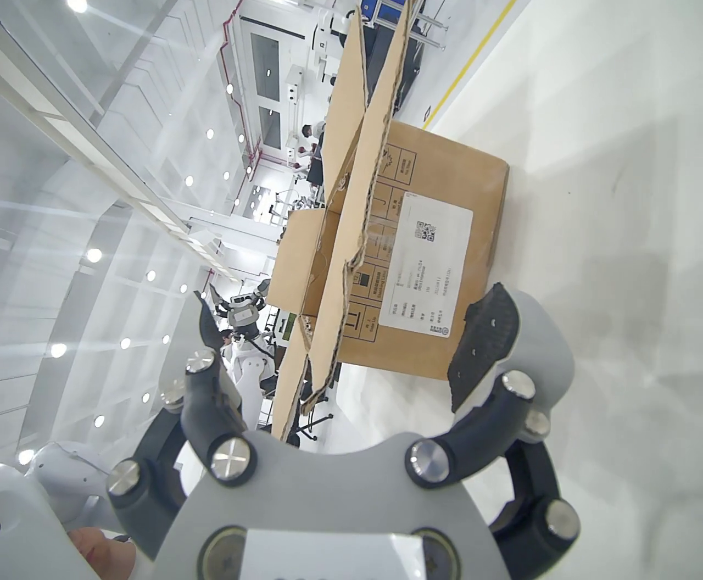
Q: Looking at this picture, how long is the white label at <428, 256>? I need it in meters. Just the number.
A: 0.129
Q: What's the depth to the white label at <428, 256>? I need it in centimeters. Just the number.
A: 25.1
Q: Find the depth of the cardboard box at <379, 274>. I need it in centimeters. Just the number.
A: 24.4
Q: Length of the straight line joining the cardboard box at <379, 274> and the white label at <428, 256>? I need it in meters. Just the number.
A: 0.052
